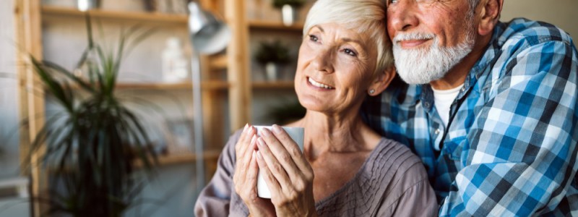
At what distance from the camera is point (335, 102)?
1.23 m

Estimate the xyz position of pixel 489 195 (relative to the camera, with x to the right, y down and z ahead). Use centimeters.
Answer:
(44, 19, 100)

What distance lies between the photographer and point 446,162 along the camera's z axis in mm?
1249

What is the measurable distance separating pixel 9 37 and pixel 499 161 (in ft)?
9.47

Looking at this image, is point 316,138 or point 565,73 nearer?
point 565,73

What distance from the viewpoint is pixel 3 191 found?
2.61 meters

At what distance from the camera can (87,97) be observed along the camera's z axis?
10.1ft

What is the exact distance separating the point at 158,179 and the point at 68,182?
3.51 feet

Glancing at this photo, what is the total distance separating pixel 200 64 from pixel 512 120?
9.38 ft

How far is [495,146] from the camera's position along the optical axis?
102cm

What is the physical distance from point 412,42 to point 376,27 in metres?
0.11

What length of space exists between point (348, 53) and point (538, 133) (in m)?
0.50

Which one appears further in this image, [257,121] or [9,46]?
[257,121]

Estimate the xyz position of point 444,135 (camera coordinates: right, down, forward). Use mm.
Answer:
(437, 76, 1267)

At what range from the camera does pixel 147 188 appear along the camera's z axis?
3.37m

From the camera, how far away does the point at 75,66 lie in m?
3.03

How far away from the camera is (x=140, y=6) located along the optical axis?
321cm

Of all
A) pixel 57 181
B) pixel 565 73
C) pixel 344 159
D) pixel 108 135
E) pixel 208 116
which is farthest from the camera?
pixel 208 116

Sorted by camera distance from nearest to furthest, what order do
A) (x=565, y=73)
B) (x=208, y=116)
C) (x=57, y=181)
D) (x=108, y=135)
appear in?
(x=565, y=73), (x=108, y=135), (x=57, y=181), (x=208, y=116)

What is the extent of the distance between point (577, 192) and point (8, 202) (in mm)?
2627

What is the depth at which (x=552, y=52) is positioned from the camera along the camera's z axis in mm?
1033

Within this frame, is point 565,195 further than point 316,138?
No

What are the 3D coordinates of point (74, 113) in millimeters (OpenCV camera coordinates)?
(-1080, 27, 2266)
